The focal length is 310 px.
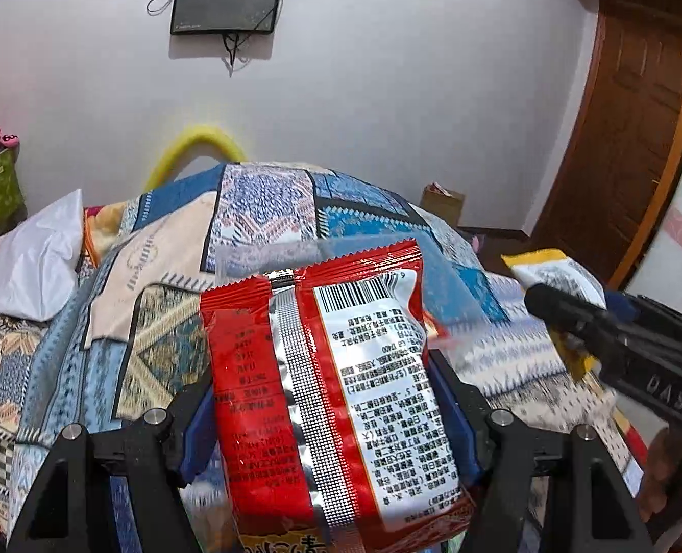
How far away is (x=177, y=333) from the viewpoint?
0.32 meters

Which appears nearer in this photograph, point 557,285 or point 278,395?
point 278,395

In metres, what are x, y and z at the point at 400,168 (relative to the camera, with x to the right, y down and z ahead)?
(0.300, -0.537, 1.490)

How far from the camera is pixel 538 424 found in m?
0.26

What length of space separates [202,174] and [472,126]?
1.43 metres

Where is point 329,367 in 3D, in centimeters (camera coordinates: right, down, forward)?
(-0.3, 2.7, 9.1)

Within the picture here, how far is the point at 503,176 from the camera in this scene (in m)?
1.69

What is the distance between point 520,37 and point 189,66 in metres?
1.64

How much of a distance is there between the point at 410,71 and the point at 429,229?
1017mm

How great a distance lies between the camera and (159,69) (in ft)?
2.85

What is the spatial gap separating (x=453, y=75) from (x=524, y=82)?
0.52m

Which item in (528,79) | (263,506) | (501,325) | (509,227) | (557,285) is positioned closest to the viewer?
(263,506)

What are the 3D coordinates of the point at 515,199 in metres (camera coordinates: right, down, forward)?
(1.184, -0.520, 1.848)

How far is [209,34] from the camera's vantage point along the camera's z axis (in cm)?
85.0

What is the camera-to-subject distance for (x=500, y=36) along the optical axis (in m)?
1.09

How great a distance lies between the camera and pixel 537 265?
5.97 inches

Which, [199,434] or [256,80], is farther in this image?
[256,80]

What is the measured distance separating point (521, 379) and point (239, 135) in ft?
4.20

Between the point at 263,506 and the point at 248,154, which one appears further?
the point at 248,154

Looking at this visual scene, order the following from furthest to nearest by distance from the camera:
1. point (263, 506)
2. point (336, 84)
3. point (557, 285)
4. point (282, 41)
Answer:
point (336, 84), point (282, 41), point (557, 285), point (263, 506)

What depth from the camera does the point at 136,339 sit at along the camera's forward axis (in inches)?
11.54

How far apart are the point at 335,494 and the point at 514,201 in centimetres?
221.6

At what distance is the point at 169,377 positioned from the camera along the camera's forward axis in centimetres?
28.0
